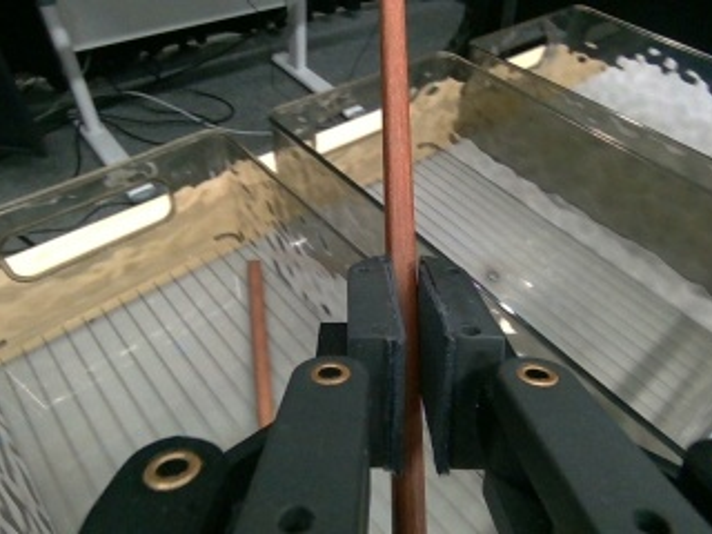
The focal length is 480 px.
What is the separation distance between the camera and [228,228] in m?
0.299

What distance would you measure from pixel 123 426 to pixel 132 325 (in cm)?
5.7

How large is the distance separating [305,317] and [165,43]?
1.686m

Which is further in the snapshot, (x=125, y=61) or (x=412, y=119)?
(x=125, y=61)

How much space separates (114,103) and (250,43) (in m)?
0.563

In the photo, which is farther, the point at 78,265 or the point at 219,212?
the point at 219,212

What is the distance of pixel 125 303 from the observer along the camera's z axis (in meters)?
0.268

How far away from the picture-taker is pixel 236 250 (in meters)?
0.301

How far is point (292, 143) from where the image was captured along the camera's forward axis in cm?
26.0

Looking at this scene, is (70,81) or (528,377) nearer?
(528,377)

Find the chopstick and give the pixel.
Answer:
[397, 143]

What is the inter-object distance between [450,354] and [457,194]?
292 millimetres

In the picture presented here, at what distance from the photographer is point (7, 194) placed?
1207mm

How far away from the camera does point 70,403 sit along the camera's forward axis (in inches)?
9.03

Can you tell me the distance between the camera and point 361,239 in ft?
0.812

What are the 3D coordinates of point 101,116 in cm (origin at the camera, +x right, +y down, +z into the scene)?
(-75.4, -44.6, 142.1)

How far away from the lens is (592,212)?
0.326m

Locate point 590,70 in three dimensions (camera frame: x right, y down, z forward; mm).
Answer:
(220, -185, 447)
